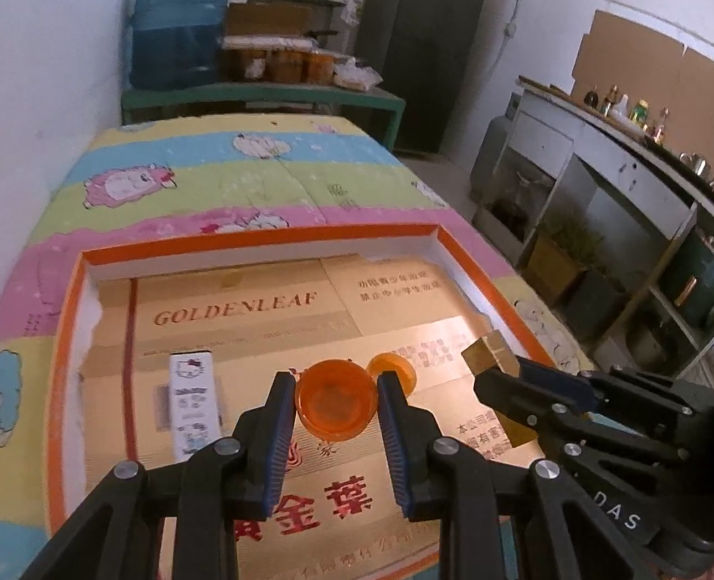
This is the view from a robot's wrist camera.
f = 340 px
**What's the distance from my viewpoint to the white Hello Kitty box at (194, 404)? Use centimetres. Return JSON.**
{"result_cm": 14.9}

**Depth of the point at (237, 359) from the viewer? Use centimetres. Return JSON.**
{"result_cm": 18.7}

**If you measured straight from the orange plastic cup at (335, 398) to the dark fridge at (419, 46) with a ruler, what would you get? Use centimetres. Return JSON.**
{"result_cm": 209.8}

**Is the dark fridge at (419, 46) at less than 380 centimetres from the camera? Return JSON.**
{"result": true}

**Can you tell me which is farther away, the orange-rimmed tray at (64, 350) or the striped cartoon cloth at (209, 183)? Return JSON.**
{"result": "striped cartoon cloth"}

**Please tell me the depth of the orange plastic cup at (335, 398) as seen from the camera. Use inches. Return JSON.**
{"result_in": 4.9}

